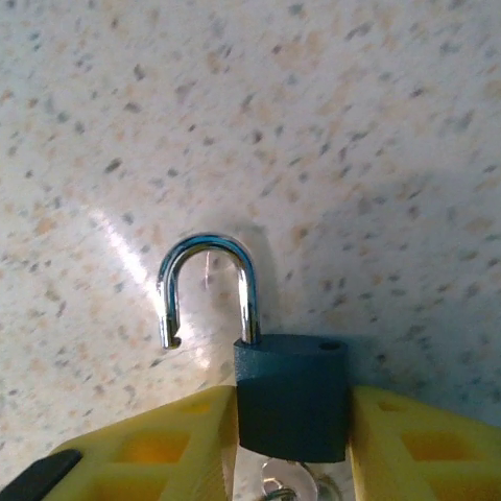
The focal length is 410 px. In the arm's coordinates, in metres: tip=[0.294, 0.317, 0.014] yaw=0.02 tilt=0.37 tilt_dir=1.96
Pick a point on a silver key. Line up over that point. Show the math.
Silver key: at (296, 481)
Going straight down, the gripper lands at: (292, 406)
Offset right in the picture ~ 0.001 m
Offset up in the picture ~ -0.020 m
Picture right, in the arm's axes = (cos(yaw), sin(yaw)) = (cos(0.02), sin(0.02)) = (1.000, 0.020)
Picture up, in the arm's axes = (-sin(yaw), cos(yaw)) = (-0.020, 1.000)
Move = offset right * picture right + offset up * picture up = 0.001 * (1.000, 0.020) + (-0.020) * (-0.020, 1.000) = (0.001, -0.020) m
New position = tip + move = (0.294, 0.317) + (0.001, -0.020) = (0.295, 0.297) m
Length of the move = sqrt(0.001**2 + (-0.020)**2) = 0.02002 m
Lined up already (within 0.02 m)? 0.02002 >= 0.02, so no
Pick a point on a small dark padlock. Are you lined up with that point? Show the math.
Small dark padlock: at (291, 403)
Going straight down, the gripper lands at: (292, 406)
Offset right in the picture ~ 0.001 m
Offset up in the picture ~ 0.006 m
Picture right, in the arm's axes = (cos(yaw), sin(yaw)) = (cos(0.02), sin(0.02)) = (1.000, 0.020)
Picture up, in the arm's axes = (-sin(yaw), cos(yaw)) = (-0.020, 1.000)
Move = offset right * picture right + offset up * picture up = 0.001 * (1.000, 0.020) + 0.006 * (-0.020, 1.000) = (0.001, 0.006) m
New position = tip + move = (0.294, 0.317) + (0.001, 0.006) = (0.295, 0.323) m
Length of the move = sqrt(0.001**2 + 0.006**2) = 0.006 m
Lined up (within 0.02 m)? 0.006 < 0.02, so yes
